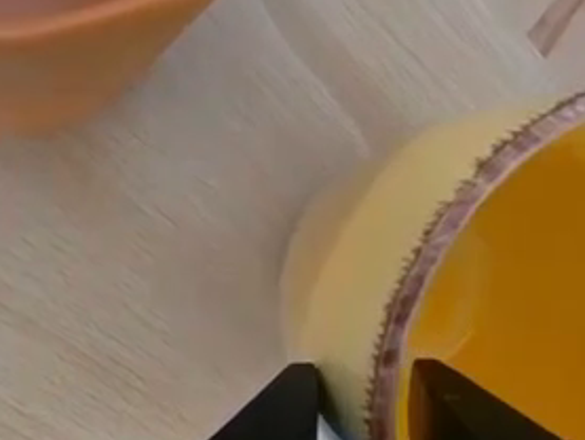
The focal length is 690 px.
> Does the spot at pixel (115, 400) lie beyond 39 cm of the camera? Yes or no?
No
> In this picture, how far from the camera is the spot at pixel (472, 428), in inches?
3.2 in
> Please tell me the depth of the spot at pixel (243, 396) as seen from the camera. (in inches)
7.2 in
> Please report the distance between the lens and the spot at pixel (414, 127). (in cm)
20.9 cm
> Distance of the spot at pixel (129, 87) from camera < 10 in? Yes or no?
Yes
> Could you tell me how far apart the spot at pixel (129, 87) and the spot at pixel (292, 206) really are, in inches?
2.1 in
